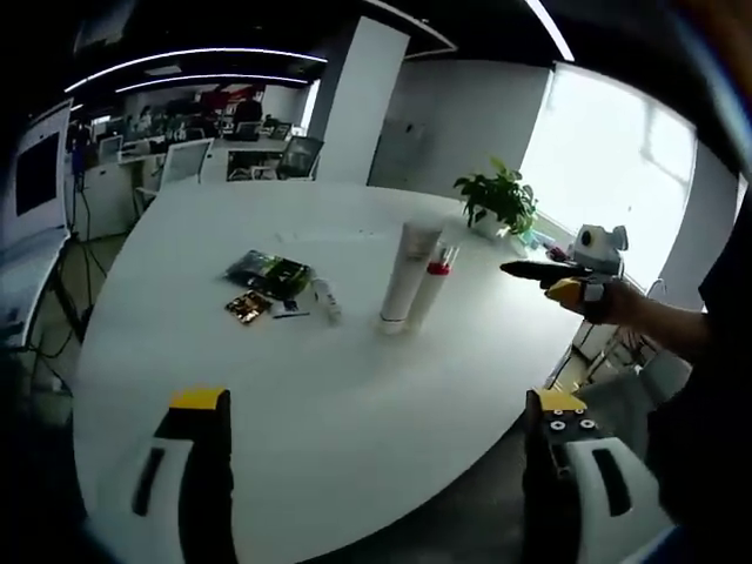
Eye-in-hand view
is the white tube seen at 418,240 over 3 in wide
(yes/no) No.
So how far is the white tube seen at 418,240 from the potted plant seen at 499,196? 33.2 in.
